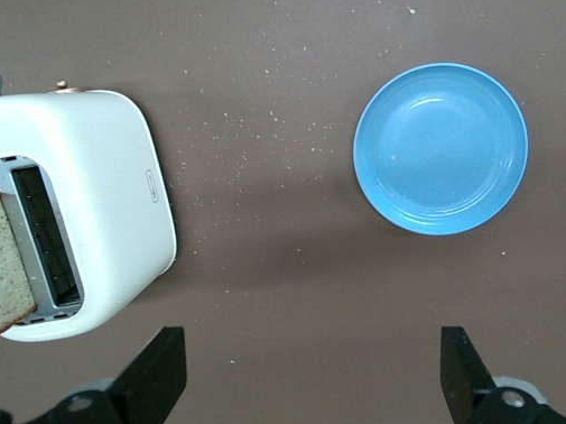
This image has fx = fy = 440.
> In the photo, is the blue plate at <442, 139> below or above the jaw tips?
Above.
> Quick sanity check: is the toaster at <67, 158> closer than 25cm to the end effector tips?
No.
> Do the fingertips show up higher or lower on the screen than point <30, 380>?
Higher.
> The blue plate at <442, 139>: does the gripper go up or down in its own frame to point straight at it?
up
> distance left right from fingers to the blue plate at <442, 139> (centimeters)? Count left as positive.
-12.7
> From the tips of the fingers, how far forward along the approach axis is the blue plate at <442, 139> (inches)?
13.9
